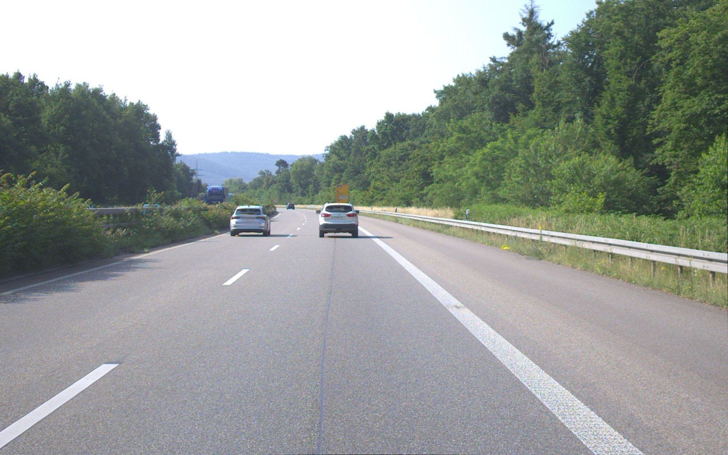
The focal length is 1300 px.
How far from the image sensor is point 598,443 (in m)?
8.46

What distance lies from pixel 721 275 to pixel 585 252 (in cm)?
1007

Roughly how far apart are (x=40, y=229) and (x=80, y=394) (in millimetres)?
17032

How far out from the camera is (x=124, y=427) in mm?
8819

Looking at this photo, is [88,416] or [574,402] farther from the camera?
[574,402]

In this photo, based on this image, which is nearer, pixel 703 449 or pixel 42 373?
pixel 703 449

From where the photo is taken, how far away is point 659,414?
9.52m

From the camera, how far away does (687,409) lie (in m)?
9.80

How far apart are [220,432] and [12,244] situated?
57.0 ft

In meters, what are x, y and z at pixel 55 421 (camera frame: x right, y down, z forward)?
(-2.15, 1.39, 9.11)

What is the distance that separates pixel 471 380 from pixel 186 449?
3.80 m

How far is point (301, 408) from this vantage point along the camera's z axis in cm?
966

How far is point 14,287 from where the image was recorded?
932 inches

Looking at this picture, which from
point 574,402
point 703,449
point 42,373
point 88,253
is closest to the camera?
point 703,449

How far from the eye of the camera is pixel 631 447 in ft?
26.9

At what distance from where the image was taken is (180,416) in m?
9.33

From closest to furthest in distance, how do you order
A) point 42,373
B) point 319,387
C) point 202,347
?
point 319,387, point 42,373, point 202,347

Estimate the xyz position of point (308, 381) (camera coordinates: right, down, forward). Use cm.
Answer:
(-46, 136, 1121)

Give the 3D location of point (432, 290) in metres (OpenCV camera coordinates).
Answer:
(1.24, 1.18, 22.74)

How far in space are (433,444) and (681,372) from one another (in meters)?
4.28

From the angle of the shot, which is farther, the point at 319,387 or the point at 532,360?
the point at 532,360

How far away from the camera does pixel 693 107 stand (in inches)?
2710

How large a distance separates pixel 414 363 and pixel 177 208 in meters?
44.7
